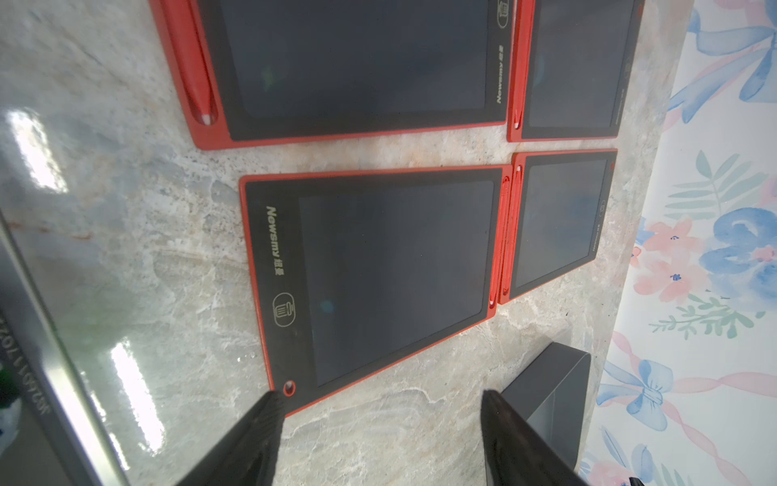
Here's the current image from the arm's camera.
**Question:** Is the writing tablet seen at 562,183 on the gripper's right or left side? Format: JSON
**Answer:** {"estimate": "right"}

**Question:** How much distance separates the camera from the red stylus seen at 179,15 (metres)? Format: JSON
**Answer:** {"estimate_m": 0.109}

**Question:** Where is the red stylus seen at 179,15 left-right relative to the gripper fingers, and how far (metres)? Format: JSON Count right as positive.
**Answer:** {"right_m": -0.082}

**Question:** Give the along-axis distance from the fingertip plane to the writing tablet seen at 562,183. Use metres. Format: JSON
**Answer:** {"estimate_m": 0.236}

